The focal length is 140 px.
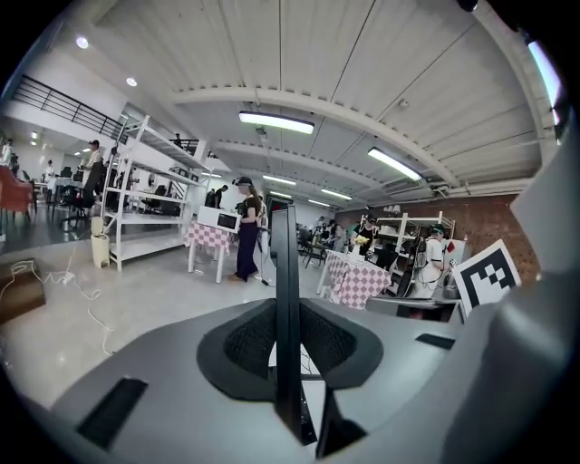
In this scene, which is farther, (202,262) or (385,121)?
(202,262)

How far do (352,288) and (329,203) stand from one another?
4.050 metres

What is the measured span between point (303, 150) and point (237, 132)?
5.549 ft

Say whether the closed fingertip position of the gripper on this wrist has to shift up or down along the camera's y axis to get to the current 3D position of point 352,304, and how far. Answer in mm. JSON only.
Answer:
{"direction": "down", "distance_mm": 809}

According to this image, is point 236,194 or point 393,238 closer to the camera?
point 393,238

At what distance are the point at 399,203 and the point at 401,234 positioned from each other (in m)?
1.512

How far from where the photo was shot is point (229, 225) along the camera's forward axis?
1.661m

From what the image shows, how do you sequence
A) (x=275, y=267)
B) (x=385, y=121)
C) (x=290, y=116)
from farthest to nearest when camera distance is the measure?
(x=275, y=267) → (x=290, y=116) → (x=385, y=121)

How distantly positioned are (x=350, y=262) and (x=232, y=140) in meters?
4.074

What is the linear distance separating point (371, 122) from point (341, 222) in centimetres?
458.1

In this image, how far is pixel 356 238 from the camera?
1.557m

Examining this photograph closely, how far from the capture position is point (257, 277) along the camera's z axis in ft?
7.571

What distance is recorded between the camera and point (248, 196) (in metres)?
1.838

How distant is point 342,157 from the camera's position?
9.611ft

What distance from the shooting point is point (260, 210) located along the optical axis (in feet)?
6.047

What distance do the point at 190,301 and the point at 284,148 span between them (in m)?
3.700

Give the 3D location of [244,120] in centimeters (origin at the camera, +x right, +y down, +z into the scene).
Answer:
(-67.9, -183.0, 176.5)

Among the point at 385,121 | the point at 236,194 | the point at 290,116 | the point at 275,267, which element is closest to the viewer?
the point at 385,121

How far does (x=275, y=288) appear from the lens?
2.085 m

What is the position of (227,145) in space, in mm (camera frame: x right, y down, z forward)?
(-1700, -2530, 3320)

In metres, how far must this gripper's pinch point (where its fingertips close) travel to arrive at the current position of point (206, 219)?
1.908

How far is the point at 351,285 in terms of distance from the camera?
4.670ft

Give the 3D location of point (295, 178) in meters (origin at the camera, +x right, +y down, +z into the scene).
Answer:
(0.349, -2.061, 4.900)

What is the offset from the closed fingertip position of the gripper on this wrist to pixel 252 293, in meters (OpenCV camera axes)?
(-0.483, 0.774, 1.669)

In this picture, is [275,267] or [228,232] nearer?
[228,232]

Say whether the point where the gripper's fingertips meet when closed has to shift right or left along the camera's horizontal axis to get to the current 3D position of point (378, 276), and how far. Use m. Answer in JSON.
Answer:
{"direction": "right", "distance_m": 1.087}

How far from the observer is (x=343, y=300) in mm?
1439
